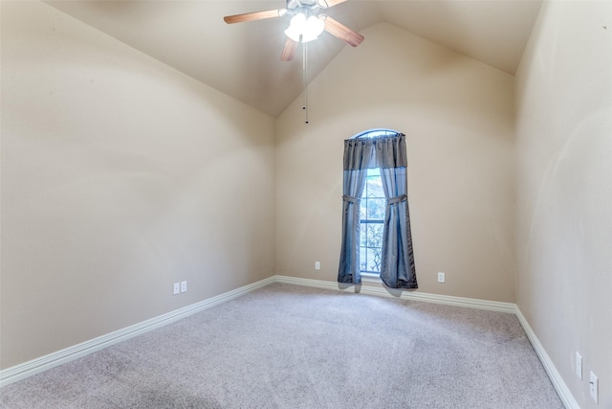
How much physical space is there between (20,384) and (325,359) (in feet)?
6.70

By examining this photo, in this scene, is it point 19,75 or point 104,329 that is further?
point 104,329

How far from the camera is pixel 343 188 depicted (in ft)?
13.1

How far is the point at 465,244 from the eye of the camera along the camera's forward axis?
3.37 meters

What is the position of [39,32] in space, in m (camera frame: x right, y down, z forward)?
(-1.90, -1.23, 2.03)

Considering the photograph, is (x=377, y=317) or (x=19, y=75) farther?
(x=377, y=317)

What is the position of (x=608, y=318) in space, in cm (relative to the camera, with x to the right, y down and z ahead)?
(129, 49, 122)

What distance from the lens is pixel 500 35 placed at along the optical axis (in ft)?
8.66

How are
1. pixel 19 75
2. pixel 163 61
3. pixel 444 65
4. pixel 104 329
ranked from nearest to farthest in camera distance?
pixel 19 75
pixel 104 329
pixel 163 61
pixel 444 65

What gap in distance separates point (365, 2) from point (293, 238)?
323 centimetres

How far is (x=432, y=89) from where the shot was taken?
3.54 metres

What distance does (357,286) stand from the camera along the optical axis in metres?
3.96

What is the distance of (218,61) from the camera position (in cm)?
313

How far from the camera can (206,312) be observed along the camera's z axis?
3.16m

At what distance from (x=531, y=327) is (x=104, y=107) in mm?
4090

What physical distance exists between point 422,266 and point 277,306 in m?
1.85

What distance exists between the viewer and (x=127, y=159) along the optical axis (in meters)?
2.56

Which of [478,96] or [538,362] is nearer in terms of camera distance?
[538,362]

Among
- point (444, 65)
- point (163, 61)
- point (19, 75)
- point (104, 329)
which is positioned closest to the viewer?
point (19, 75)

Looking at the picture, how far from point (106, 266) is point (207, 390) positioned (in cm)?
137

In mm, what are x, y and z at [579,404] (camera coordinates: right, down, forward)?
(1435, 1047, 1494)

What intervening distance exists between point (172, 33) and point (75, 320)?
2.56m

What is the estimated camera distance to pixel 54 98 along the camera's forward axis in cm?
210
